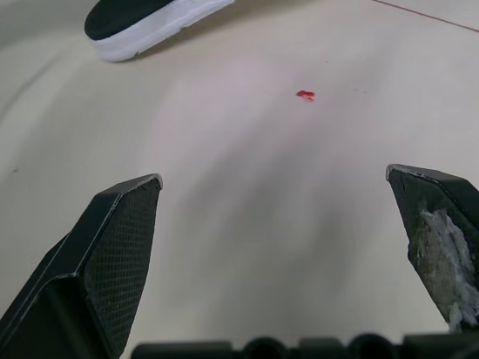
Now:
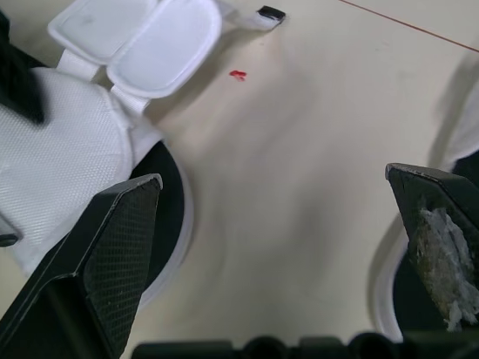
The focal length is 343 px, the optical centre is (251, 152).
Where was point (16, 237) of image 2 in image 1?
hidden
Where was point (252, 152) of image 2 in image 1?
[327, 179]
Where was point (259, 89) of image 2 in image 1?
[327, 111]
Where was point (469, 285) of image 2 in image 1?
on the gripper
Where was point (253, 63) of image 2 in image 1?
[318, 83]
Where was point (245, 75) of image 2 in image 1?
[313, 95]
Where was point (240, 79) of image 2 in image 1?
[308, 100]
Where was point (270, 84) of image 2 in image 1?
[338, 106]
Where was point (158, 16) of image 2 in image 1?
moved
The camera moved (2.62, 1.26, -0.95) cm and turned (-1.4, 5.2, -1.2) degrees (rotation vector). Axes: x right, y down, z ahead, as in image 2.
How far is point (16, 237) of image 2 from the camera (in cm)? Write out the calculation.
Match in image 1: hidden, so can't triangulate
Depth by eye ≈ 16.3 cm
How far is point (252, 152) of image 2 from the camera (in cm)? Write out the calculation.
Match in image 1: (327, 179)
Lens distortion: small
With the camera's turn undone = (327, 179) rotated by (1.4, -5.2, 1.2) degrees = (294, 171)
Parallax in x = 294 − 252 = 42 px
Pixels from centre = 294 − 251 = 43 px
Depth = (focal length × move right − pixels from centre × move ahead) ÷ parallax = (343 × 2.62 − 43 × (-0.95)) ÷ 42 = (898.66 − (-40.85)) ÷ 42 = 939.51 ÷ 42 = 22.4 cm
